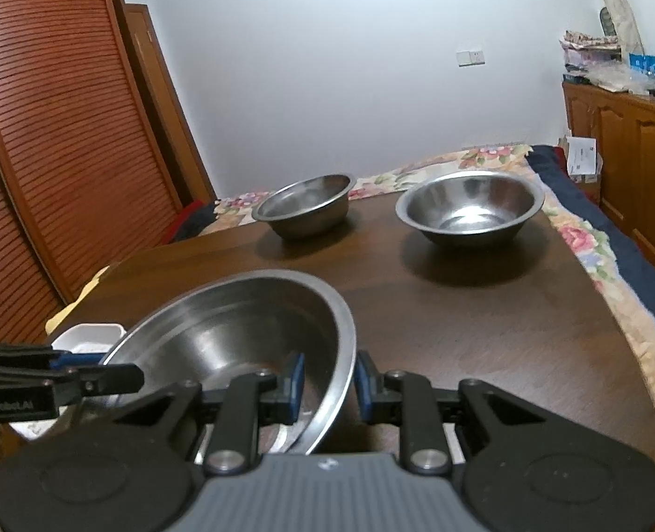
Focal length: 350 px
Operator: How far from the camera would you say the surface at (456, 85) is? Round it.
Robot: about 180 centimeters
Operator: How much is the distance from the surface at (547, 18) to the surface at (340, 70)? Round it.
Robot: about 141 centimeters
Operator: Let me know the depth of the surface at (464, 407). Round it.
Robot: about 8 centimeters
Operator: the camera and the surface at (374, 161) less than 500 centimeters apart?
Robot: yes
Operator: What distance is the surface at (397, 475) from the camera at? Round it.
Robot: about 5 centimeters
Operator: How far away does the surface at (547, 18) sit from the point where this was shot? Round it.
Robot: about 138 centimeters
